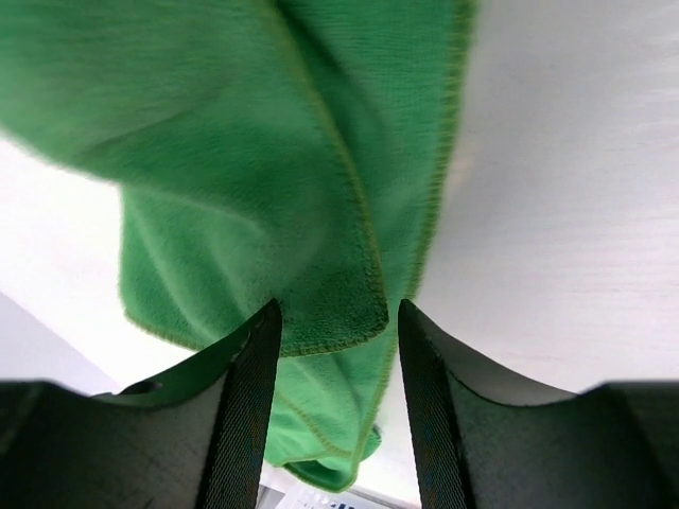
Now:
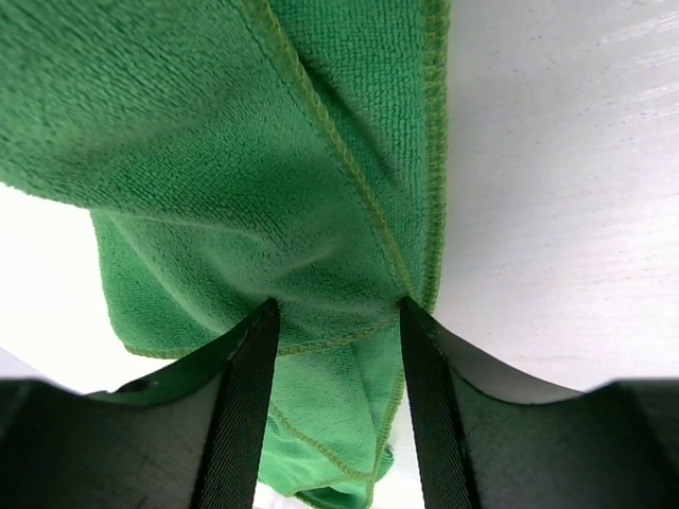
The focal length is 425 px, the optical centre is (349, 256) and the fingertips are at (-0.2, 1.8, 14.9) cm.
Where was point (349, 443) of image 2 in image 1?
[331, 418]
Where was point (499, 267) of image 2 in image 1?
[494, 266]
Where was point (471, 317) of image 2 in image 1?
[464, 313]
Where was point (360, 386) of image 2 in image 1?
[348, 366]
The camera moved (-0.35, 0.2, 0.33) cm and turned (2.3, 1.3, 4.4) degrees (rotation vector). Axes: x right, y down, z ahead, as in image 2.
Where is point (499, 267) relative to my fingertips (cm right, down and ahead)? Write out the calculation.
In image 1: (494, 266)
Lens distortion: small, but the point shifts too little to triangulate reliably
Depth ≈ 13.4 cm
Right of the camera = (x - centre x) × depth / focal length = (499 - 349) × 13.4 / 425 = 4.7 cm
Down from the camera = (y - centre y) × depth / focal length = (267 - 256) × 13.4 / 425 = 0.3 cm
Offset = (right, down, depth) - fingertips = (4.7, 0.3, 13.4) - (-0.2, 1.8, 14.9) = (4.9, -1.5, -1.5) cm
Is that point where the fingertips would close? no
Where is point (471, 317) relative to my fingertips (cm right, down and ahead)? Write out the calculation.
In image 1: (464, 313)
Lens distortion: small
Corrected for the turn = (464, 313) rotated by (-2.3, -1.3, -4.4) degrees = (459, 321)
Shift in x = 459 - 471 = -12 px
Pixels from centre = 459 - 349 = 110 px
Depth = (focal length × move right - pixels from centre × move ahead) / shift = (425 × (-0.35) - 110 × 0.33) / (-12) = (-148.75 - 36.3) / (-12) = -185.05 / (-12) = 15.4 cm
Right of the camera = (x - centre x) × depth / focal length = (471 - 349) × 15.4 / 425 = 4.4 cm
Down from the camera = (y - centre y) × depth / focal length = (317 - 256) × 15.4 / 425 = 2.2 cm
Offset = (right, down, depth) - fingertips = (4.4, 2.2, 15.4) - (-0.2, 1.8, 14.9) = (4.6, 0.4, 0.5) cm
Is that point where the fingertips would close? maybe
